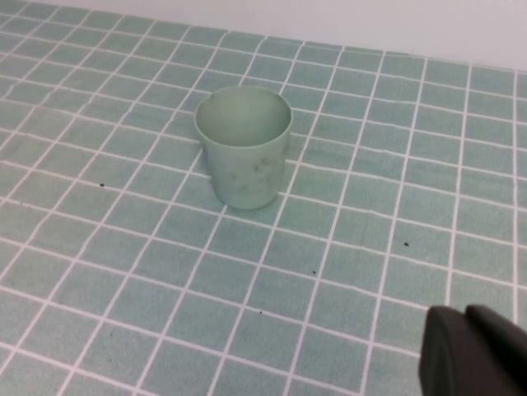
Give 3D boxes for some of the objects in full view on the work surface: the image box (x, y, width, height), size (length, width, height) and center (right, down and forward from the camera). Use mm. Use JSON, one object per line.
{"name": "green cup", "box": [195, 87, 97, 123], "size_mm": [75, 75, 87], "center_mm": [-16, -36, 426]}

